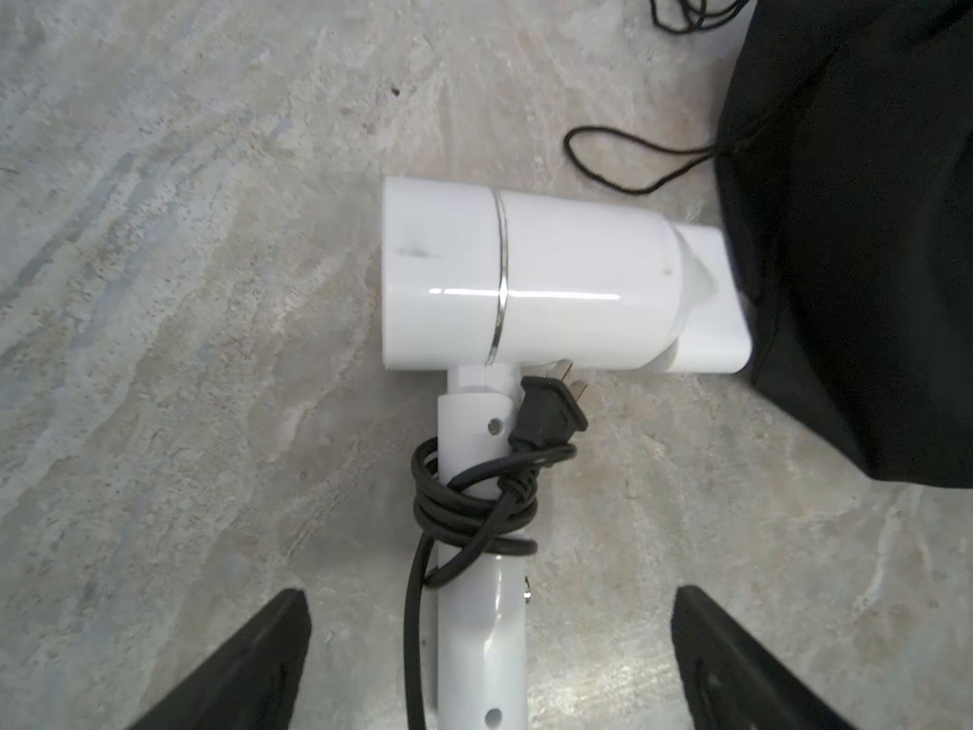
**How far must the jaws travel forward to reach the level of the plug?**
About 58mm.

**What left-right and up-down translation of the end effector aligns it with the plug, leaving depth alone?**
Right by 20mm, up by 11mm.

